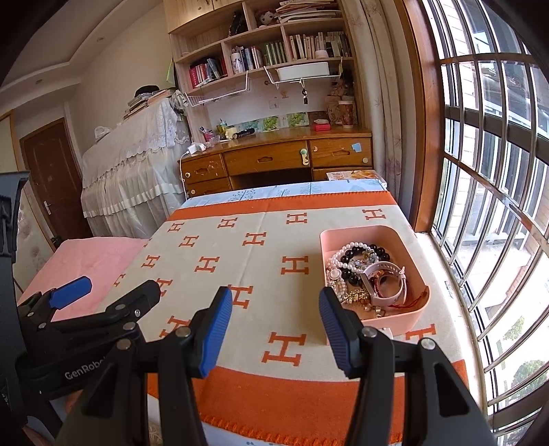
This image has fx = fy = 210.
Prompt: Is the separation between point column 97, row 216 and the camera under 3 meters?
Response: yes

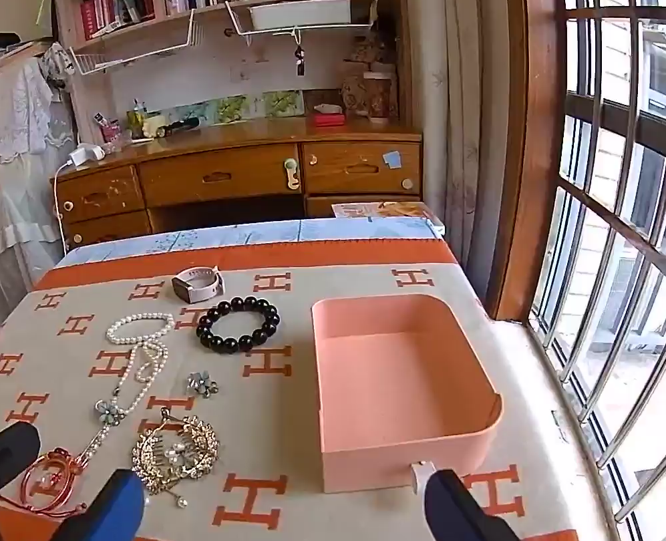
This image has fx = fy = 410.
Prompt: Is the separation between point column 387, row 312 and the camera under 0.2 meters?
Response: no

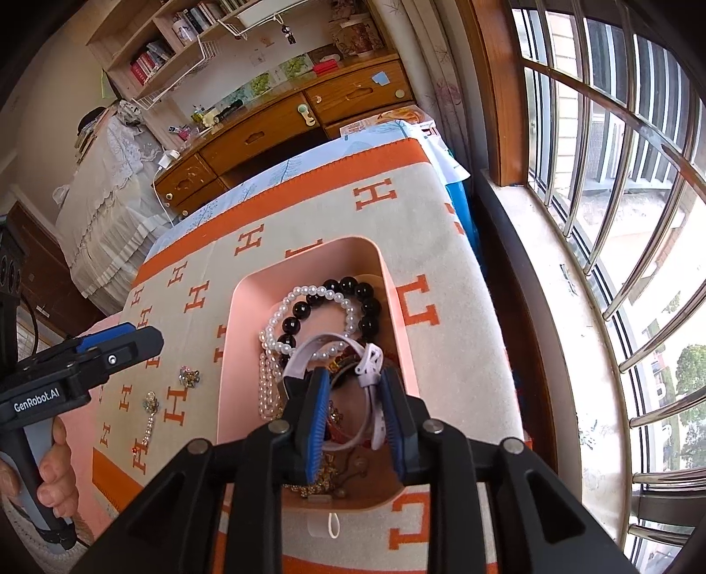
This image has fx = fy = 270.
Prompt: Is the separation between point column 358, row 503 and the camera under 0.2 meters?
Response: yes

